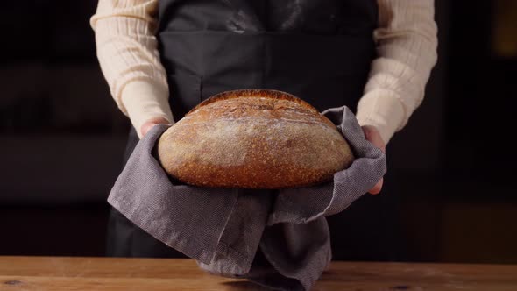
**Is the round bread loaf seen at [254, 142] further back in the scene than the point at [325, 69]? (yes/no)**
No.

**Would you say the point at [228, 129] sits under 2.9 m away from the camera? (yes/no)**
Yes.

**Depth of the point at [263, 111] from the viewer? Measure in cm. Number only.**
136.7

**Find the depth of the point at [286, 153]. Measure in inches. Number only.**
51.6

